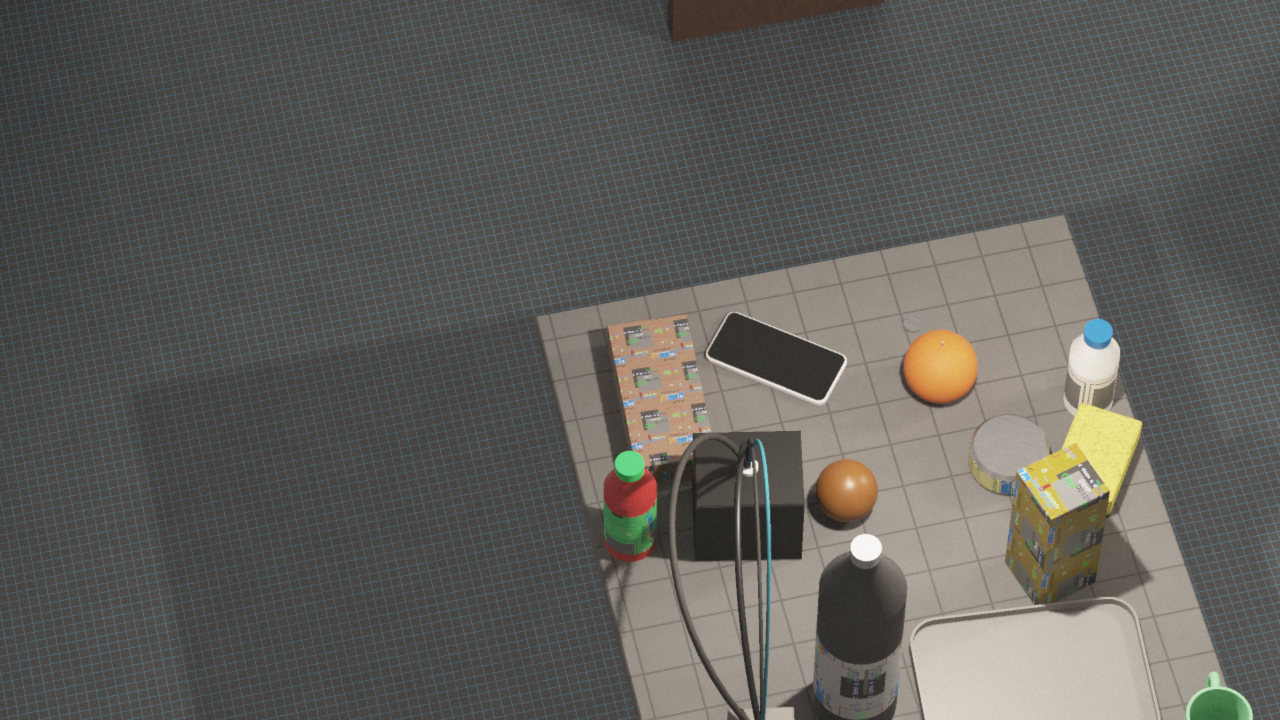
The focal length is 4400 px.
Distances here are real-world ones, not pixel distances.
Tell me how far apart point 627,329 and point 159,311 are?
1.248 meters

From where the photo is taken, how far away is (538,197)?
5.945 m

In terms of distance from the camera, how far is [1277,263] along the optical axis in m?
5.882

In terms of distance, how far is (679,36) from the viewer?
6.077 meters

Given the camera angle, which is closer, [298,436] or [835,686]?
[835,686]

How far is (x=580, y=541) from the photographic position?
5.650 m

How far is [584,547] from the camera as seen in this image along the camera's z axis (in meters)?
5.645

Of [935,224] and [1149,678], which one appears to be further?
[935,224]

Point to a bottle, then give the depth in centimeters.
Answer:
(1092,368), 466.7 centimeters

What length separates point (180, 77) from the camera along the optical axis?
6.058 metres

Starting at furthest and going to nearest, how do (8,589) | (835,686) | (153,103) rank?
(153,103)
(8,589)
(835,686)

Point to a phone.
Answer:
(776,358)

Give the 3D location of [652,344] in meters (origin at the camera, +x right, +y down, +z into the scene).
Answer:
(0.014, -0.017, 4.756)

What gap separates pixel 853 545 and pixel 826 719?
29.6 cm

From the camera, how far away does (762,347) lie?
4791 mm

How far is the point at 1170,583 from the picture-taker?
463.6cm

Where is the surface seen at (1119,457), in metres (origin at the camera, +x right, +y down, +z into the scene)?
(0.510, 0.104, 4.679)

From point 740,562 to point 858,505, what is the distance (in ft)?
1.054

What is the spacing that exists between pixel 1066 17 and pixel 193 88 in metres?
1.213
